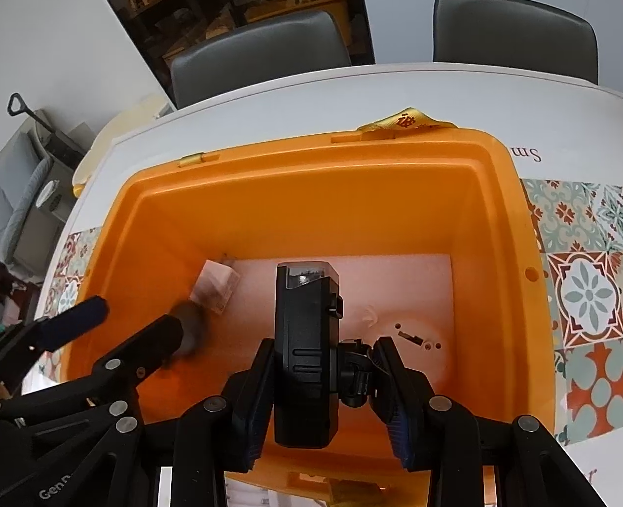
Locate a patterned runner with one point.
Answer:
(618, 314)

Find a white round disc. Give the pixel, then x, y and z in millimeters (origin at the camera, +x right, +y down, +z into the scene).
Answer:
(413,339), at (73, 61, 203)

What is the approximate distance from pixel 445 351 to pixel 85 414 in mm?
213

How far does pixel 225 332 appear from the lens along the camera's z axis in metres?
0.286

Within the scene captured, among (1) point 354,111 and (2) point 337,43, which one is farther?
(2) point 337,43

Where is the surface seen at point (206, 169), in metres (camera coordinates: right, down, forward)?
(-0.077, -0.061, 0.207)

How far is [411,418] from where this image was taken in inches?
2.60

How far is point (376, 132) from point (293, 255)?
16.1 cm

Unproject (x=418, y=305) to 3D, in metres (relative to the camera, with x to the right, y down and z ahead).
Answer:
(0.092, 0.045, 0.248)

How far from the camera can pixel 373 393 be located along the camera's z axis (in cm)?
9.5

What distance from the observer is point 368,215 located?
0.224m

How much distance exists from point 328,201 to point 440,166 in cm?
8.3

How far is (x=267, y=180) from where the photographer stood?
20.3 cm

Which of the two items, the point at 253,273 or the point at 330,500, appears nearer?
the point at 330,500

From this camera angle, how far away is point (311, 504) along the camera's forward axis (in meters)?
0.198

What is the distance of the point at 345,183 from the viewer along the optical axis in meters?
0.197

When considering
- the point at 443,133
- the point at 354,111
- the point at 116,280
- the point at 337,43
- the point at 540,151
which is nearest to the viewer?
the point at 443,133

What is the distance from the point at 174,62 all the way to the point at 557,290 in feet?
2.493

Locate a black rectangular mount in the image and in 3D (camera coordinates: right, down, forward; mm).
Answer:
(307, 354), at (-2, 35, 102)

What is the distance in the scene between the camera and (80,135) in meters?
1.495
